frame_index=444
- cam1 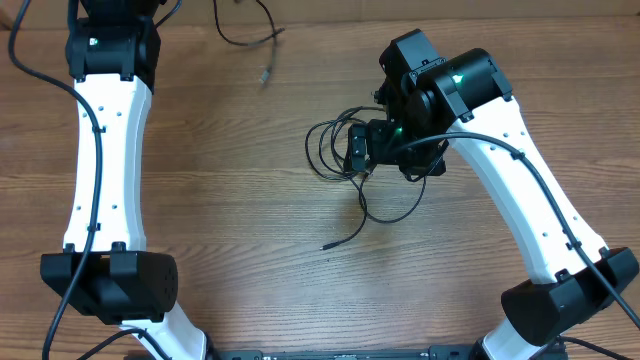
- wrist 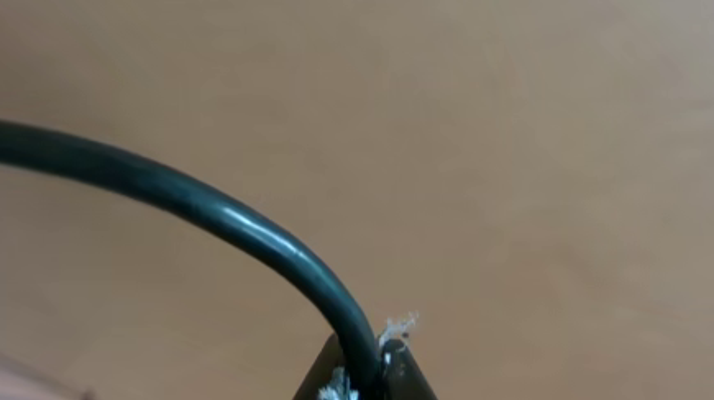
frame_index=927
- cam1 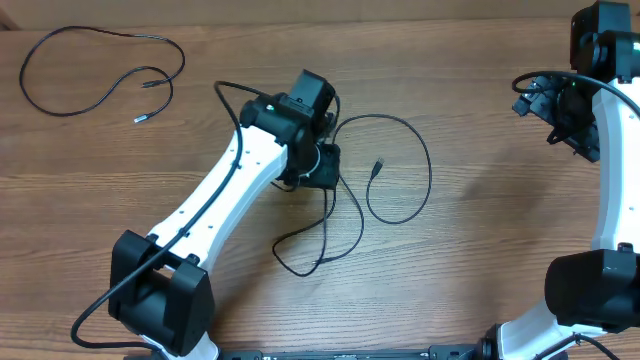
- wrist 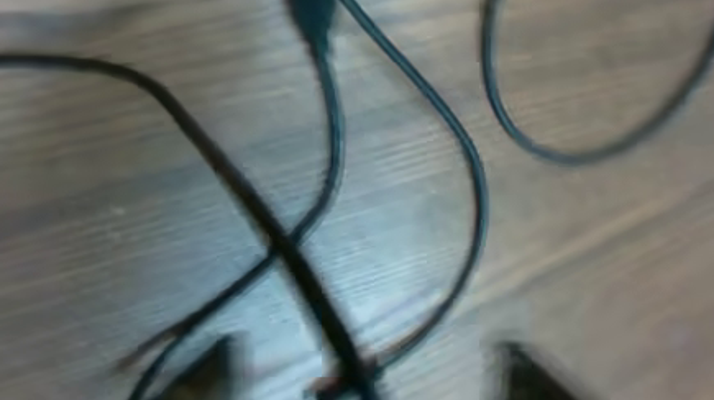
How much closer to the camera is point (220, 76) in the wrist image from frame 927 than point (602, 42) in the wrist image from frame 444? 0.060 meters.
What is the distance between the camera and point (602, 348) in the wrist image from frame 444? 0.416 meters.
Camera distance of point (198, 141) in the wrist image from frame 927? 0.206 meters.
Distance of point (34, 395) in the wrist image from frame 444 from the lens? 0.467 meters.
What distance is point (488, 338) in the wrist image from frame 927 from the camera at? 0.275 meters.
